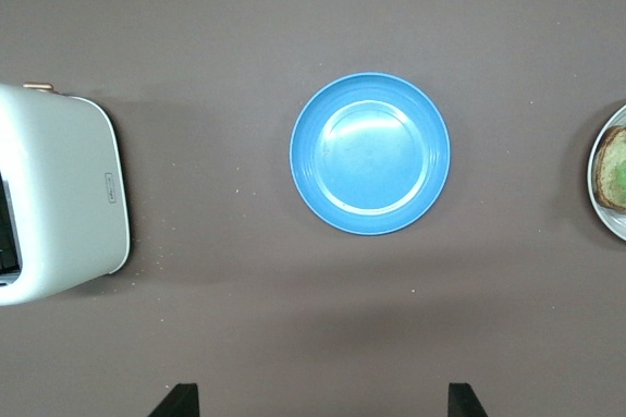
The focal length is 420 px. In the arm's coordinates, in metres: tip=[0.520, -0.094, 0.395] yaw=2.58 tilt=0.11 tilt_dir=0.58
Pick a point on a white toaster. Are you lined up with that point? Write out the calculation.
White toaster: at (63, 213)
Where the gripper would land: (357, 223)
Gap right in the image ≈ -0.305 m
Gap up in the image ≈ 0.034 m
Image right, in the arm's axes = (cos(yaw), sin(yaw)) = (cos(2.58), sin(2.58)) = (-0.846, 0.533)
Image up, in the arm's axes = (-sin(yaw), cos(yaw)) = (-0.533, -0.846)
Move = gap right × image right + gap up × image up = -0.305 × (-0.846, 0.533) + 0.034 × (-0.533, -0.846) = (0.240, -0.191) m
Target = tip + move = (0.520, -0.094) + (0.240, -0.191) = (0.760, -0.285) m
Length of the move = √(0.240² + (-0.191)²) = 0.307 m
Lined up (within 0.02 m)? 0.307 ≥ 0.02, so no
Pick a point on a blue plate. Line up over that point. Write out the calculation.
Blue plate: at (368, 140)
Where the gripper would land: (357, 223)
Gap right in the image ≈ 0.015 m
Gap up in the image ≈ 0.106 m
Image right, in the arm's axes = (cos(yaw), sin(yaw)) = (cos(2.58), sin(2.58)) = (-0.846, 0.533)
Image up, in the arm's axes = (-sin(yaw), cos(yaw)) = (-0.533, -0.846)
Move = gap right × image right + gap up × image up = 0.015 × (-0.846, 0.533) + 0.106 × (-0.533, -0.846) = (-0.069, -0.082) m
Target = tip + move = (0.520, -0.094) + (-0.069, -0.082) = (0.451, -0.176) m
Length of the move = √((-0.069)² + (-0.082)²) = 0.107 m
Lined up before the move (within 0.02 m)? 0.107 ≥ 0.02, so no
